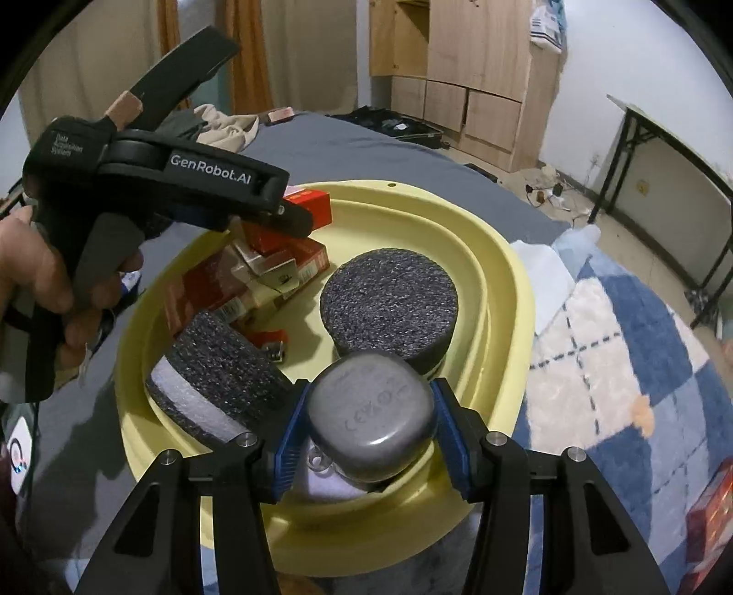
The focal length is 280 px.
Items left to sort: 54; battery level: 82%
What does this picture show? A gripper holds a grey rounded object over a yellow basin containing dark, rough-textured pieces and red boxes, while a hand holds another black device labelled GenRobot.AI, in a room with a bed and wooden cabinet.
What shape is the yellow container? Round, like a basin
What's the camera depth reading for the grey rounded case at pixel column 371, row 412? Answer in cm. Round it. Approximately 9 centimeters
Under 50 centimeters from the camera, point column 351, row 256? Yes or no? Yes
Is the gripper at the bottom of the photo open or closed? It is partly open, with its jaws on either side of a grey rounded object.
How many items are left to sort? There are 54 items left to sort.
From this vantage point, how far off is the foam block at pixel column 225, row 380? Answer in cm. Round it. Approximately 10 centimeters
